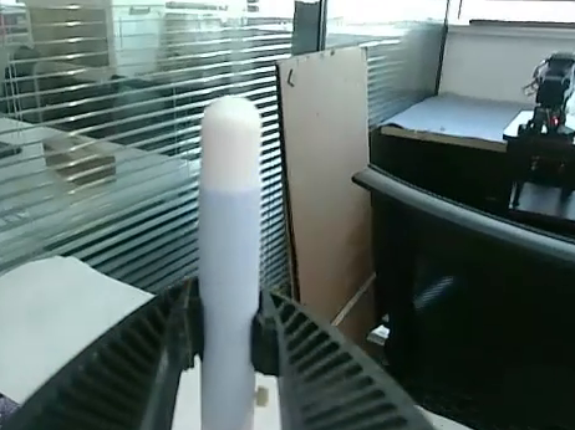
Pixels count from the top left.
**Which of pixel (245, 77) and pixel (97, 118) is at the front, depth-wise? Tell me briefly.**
Pixel (97, 118) is closer to the camera.

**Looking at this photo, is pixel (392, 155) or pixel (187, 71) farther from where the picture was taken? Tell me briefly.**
Looks like pixel (392, 155).

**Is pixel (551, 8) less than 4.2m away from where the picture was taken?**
Yes.

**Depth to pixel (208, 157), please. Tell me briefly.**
Approximately 0.120m.

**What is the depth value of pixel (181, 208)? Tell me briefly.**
1.048m.

